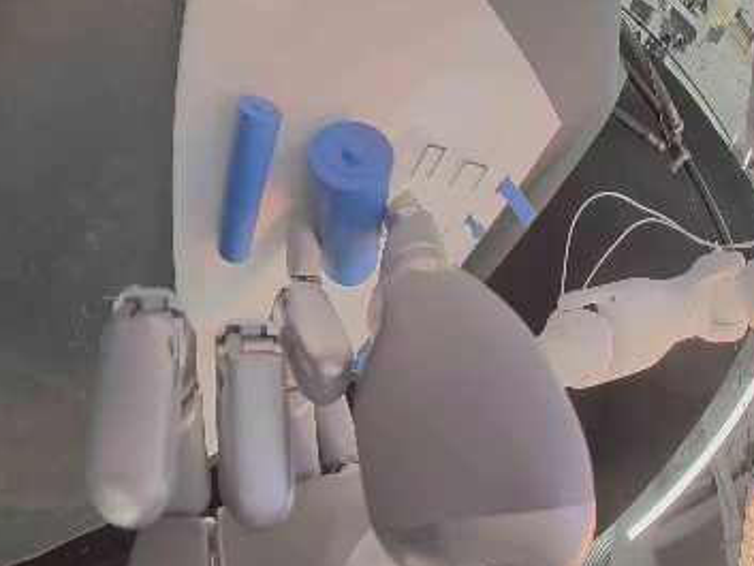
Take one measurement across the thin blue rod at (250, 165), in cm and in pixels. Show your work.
True size ≈ 4.9 cm
Edges: (236, 260), (261, 98)
Size in the image = √((261 − 236)² + (260 − 98)²) = 164 px
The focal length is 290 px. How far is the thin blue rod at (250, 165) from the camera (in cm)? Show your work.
Distance = focal length × true size / size in the image = 290 × 4.9 / 164 = 8.7 cm
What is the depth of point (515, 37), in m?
0.14
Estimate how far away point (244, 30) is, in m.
0.07
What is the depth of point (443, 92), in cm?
13.4
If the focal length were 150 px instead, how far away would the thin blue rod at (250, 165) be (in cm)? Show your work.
Distance = focal length × true size / size in the image = 150 × 4.9 / 164 = 4.5 cm
